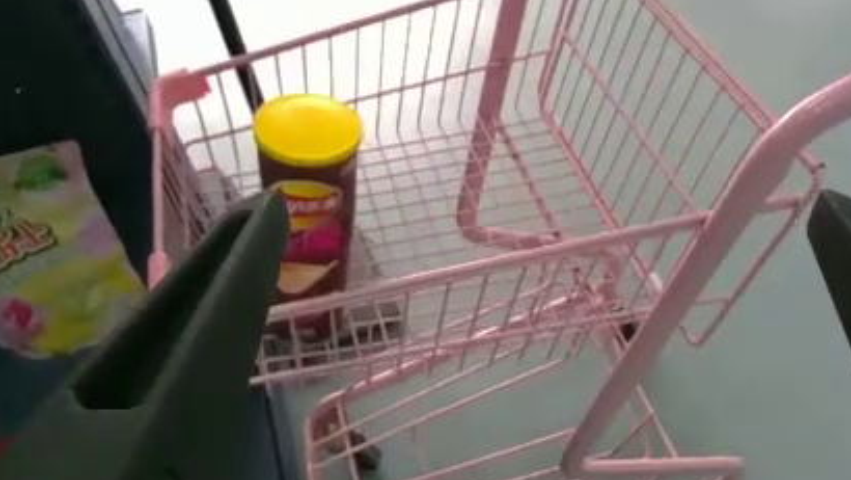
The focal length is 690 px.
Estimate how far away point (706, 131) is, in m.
1.615
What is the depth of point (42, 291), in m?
0.636
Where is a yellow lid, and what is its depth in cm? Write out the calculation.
Position in the image: (310, 127)
Opposite edges: (254, 130), (362, 130)
Size in the image = 362 - 254 = 108 px
Physical size ~ 6.8 cm
Depth = focal length * physical size / size in the image = 690 * 6.8 / 108 = 43.4 cm
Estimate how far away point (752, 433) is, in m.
1.166
